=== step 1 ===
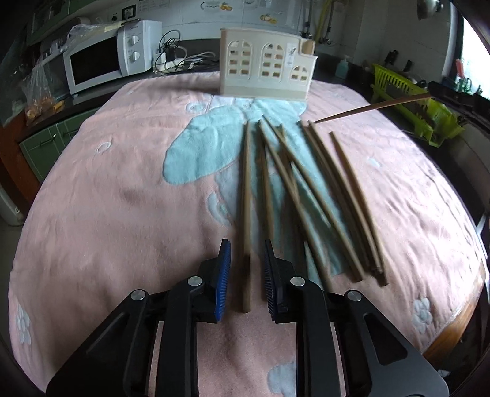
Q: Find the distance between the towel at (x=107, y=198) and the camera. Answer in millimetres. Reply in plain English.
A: Relative to the camera, the towel at (x=107, y=198) sits at a depth of 151mm.
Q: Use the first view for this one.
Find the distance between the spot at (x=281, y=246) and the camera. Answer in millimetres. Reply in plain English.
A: By my estimate, the spot at (x=281, y=246) is 143mm from the camera.
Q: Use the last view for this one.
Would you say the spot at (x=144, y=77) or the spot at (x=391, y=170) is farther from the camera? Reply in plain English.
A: Out of the spot at (x=144, y=77) and the spot at (x=391, y=170), the one further from the camera is the spot at (x=144, y=77).
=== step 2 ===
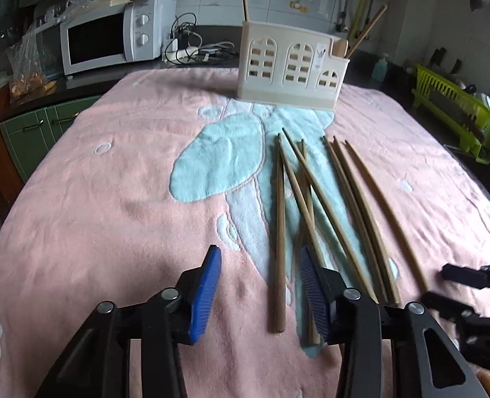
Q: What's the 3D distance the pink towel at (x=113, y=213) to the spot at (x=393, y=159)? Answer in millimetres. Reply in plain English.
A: The straight-line distance between the pink towel at (x=113, y=213) and the spot at (x=393, y=159) is 365mm.
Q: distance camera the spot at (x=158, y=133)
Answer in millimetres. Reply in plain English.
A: From the viewpoint of this photo, the spot at (x=158, y=133) is 269mm away.
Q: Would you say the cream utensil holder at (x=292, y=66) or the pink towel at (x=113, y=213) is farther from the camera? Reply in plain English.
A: In this photo, of the cream utensil holder at (x=292, y=66) and the pink towel at (x=113, y=213), the more distant one is the cream utensil holder.
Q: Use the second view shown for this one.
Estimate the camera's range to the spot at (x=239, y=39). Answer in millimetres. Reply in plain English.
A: The z-distance from the camera to the spot at (x=239, y=39) is 884mm.
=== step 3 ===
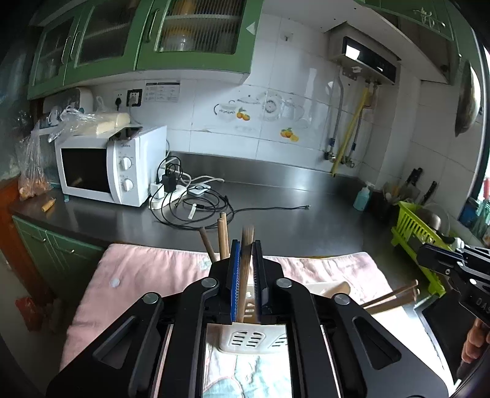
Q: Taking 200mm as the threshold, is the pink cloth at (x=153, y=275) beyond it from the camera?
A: yes
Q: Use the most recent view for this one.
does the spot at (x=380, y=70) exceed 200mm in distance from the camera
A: yes
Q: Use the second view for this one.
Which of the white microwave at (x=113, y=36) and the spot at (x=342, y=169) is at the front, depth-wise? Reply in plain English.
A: Of the white microwave at (x=113, y=36) and the spot at (x=342, y=169), the lower depth value goes to the spot at (x=342, y=169).
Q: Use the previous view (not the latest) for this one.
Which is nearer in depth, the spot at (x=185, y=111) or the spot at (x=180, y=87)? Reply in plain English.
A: Of the spot at (x=185, y=111) and the spot at (x=180, y=87), the one in front from the camera's view is the spot at (x=185, y=111).
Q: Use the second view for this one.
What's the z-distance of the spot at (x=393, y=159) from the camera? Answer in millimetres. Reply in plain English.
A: Relative to the camera, the spot at (x=393, y=159) sits at a depth of 283mm.
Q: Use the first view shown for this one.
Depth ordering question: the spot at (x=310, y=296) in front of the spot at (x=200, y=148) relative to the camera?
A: yes
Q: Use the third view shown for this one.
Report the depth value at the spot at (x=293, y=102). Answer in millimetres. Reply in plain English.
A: The spot at (x=293, y=102) sits 802mm from the camera.
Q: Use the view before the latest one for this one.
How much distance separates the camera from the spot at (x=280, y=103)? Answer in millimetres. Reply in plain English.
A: Looking through the camera, the spot at (x=280, y=103) is about 366mm away.
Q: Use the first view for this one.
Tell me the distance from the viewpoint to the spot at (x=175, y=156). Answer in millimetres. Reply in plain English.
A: The range from the camera to the spot at (x=175, y=156) is 198mm.
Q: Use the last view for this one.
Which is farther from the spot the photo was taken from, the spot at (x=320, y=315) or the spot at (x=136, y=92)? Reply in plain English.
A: Ranking the spot at (x=320, y=315) and the spot at (x=136, y=92) by depth, the farther comes out as the spot at (x=136, y=92).
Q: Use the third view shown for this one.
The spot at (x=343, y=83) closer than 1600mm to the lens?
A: yes
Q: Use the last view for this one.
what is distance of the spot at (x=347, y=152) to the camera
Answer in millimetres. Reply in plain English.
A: The photo places the spot at (x=347, y=152) at a depth of 920mm.
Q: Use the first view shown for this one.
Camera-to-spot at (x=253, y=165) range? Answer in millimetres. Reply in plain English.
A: The depth of the spot at (x=253, y=165) is 201mm.
